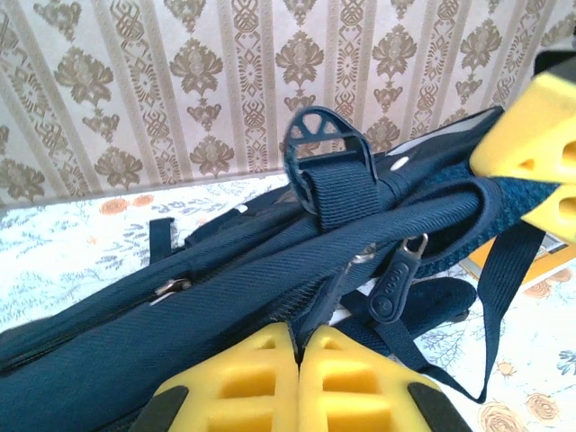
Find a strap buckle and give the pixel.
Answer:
(328,148)

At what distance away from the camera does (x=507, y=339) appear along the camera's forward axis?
0.34 metres

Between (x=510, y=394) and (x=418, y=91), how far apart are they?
0.44 meters

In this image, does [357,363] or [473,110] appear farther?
[473,110]

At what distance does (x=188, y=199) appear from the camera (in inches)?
19.95

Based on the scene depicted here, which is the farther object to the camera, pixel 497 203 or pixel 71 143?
pixel 71 143

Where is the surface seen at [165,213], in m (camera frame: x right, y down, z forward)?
(-0.174, -0.004, 0.483)

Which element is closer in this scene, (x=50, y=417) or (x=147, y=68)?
(x=50, y=417)

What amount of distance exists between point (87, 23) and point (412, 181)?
0.45 metres

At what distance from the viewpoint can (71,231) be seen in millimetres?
458

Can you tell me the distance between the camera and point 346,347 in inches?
3.05

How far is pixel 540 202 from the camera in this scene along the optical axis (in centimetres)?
11.4

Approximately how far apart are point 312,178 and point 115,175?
513 mm

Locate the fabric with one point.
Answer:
[225,270]

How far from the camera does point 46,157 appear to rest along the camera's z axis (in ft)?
1.63

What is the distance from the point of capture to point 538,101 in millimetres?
111

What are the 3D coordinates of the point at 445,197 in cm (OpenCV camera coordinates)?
(5.0, -0.6, 11.4)

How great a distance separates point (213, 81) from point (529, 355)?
18.95 inches

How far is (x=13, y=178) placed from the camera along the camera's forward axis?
507mm
